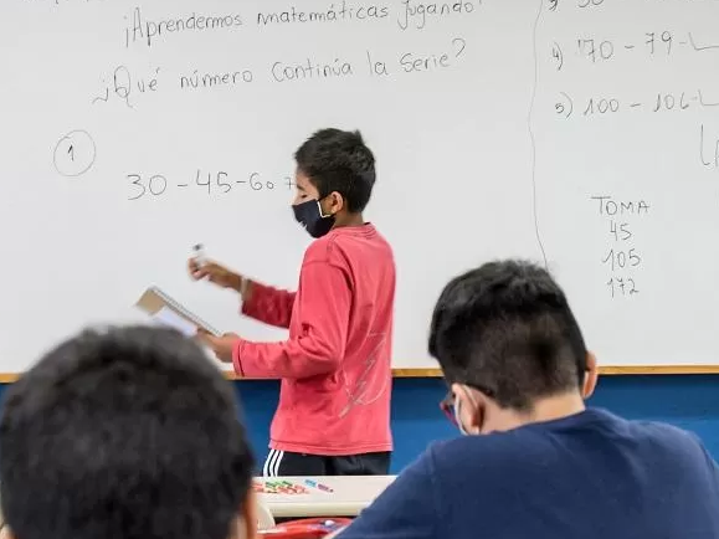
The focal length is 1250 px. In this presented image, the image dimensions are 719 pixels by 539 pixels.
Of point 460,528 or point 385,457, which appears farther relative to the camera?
point 385,457

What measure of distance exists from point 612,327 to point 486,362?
2.06 metres

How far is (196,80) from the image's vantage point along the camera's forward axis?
3.53m

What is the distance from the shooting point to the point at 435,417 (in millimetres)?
3616

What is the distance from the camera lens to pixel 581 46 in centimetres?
363

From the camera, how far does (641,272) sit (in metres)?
3.65

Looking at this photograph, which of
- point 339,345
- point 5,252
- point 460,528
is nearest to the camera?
point 460,528

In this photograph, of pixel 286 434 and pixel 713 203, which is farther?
pixel 713 203

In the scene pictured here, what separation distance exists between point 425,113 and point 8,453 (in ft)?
9.23

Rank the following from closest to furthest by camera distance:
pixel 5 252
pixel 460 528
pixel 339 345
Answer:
1. pixel 460 528
2. pixel 339 345
3. pixel 5 252

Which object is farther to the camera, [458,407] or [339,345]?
[339,345]

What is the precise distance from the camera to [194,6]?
353 centimetres

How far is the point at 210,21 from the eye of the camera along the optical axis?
3.54 m

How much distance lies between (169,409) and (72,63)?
2.78 meters

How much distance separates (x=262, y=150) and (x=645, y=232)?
1140 millimetres

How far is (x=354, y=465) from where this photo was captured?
309 centimetres

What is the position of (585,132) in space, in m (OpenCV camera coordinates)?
(0.66, -0.40, 3.64)

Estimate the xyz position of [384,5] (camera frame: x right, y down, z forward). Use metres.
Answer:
(0.07, -0.75, 3.58)

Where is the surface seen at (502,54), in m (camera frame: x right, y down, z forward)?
(0.41, -0.62, 3.61)

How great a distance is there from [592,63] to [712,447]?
3.91ft

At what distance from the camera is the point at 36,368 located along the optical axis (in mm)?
914

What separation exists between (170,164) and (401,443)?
1035 millimetres

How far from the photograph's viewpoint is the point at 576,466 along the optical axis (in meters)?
1.48
